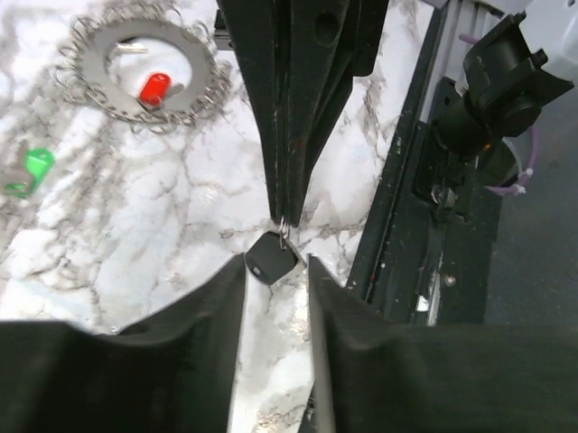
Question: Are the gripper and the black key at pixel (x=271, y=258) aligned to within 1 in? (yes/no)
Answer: Yes.

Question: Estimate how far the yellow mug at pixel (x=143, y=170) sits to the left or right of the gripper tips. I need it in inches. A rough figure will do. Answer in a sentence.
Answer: I can't answer that: there isn't a yellow mug in the photo.

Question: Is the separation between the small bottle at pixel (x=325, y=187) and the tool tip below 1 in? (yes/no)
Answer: I'd need a view that shows the small bottle, and this one doesn't.

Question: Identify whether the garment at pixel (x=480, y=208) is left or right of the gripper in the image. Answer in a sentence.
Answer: No garment in view, so I can't say.

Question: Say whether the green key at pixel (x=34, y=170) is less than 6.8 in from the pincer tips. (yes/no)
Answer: No.

